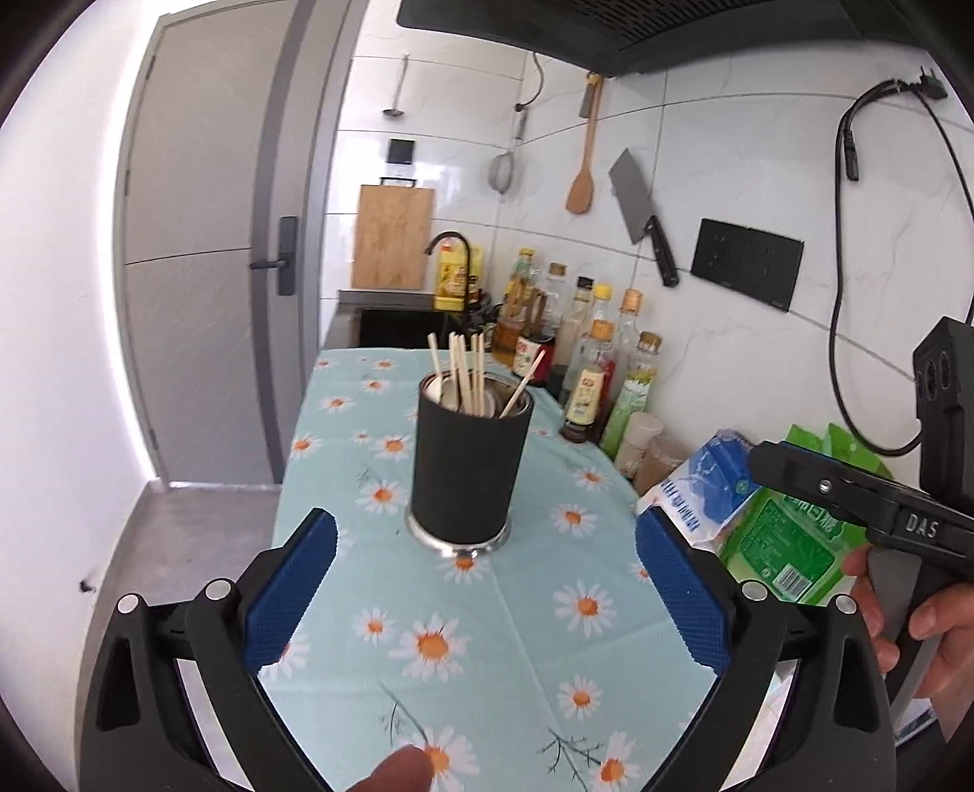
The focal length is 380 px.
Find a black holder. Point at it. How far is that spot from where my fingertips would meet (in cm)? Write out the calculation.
Where the fingertips would meet: at (488, 505), depth ≈ 13.1 cm
Black holder: at (468, 457), depth ≈ 32.0 cm
Forward = object depth − fingertip depth = 32.0 − 13.1 = 18.9 cm
Right of the fingertips ≈ -1.8 cm
Down from the fingertips ≈ 0.8 cm
Total distance = √(forward² + right² + down²) = √(18.9² + (-1.8)² + 0.8²) = 19.0 cm
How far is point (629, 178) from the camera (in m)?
0.554
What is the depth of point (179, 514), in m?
1.224
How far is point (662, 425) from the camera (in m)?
0.504
